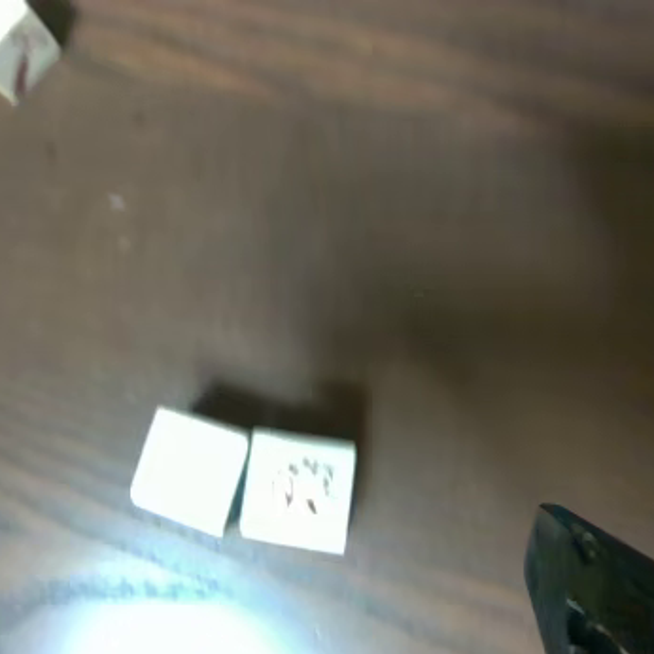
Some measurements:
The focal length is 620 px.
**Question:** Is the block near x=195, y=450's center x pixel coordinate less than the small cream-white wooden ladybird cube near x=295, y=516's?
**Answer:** Yes

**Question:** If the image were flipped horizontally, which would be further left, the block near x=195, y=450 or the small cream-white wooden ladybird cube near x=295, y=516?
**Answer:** The small cream-white wooden ladybird cube

